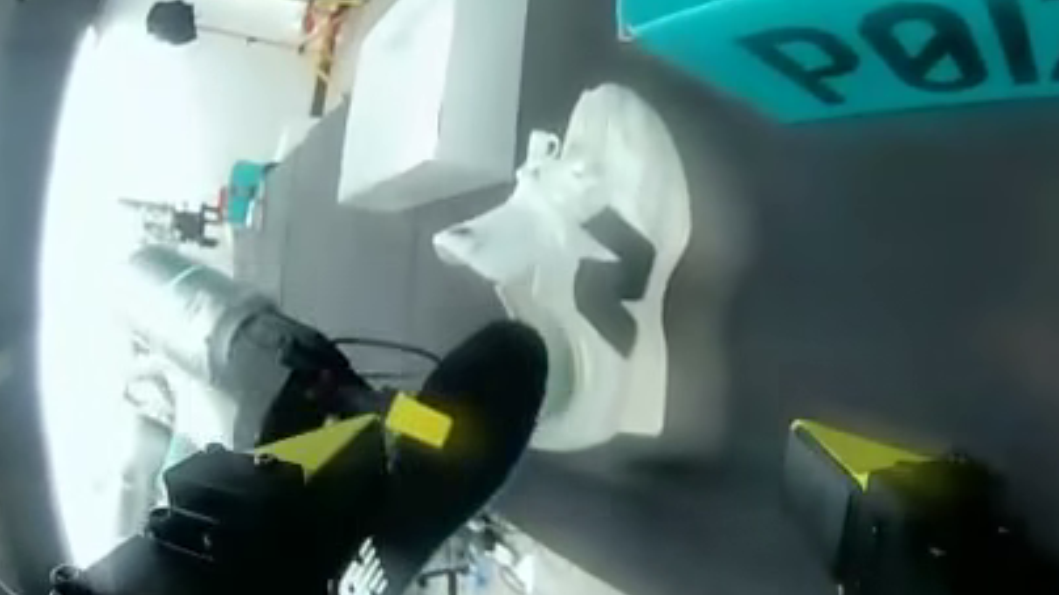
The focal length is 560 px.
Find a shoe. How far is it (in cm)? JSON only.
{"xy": [598, 250], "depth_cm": 39.2}
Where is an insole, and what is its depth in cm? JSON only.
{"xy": [428, 473], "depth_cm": 31.7}
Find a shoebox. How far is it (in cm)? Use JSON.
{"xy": [1031, 27], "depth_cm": 16.5}
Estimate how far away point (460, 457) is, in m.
0.325
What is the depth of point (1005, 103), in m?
0.243
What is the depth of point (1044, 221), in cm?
22.4
